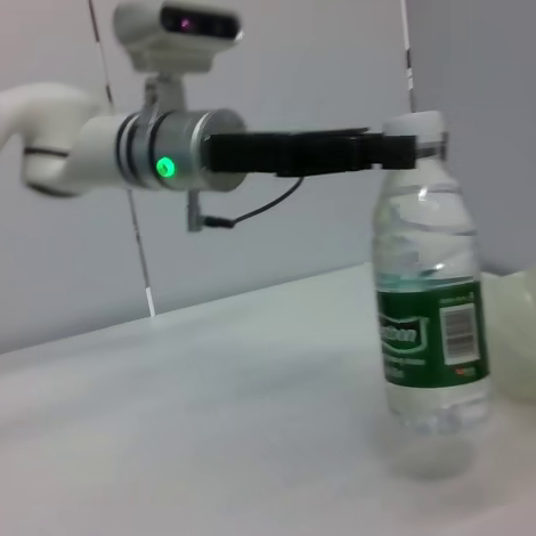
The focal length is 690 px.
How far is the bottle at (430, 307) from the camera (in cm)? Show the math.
Physical size ≈ 17.8 cm
Edge pixels: (412, 114), (442, 432)
Size in pixels = sqrt((442 - 412)^2 + (432 - 114)^2) = 319 px
Distance = focal length * physical size / size in pixels = 690 * 17.8 / 319 = 38.5 cm
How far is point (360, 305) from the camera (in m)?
0.80
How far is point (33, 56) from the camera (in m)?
0.82
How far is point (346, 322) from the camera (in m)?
0.75
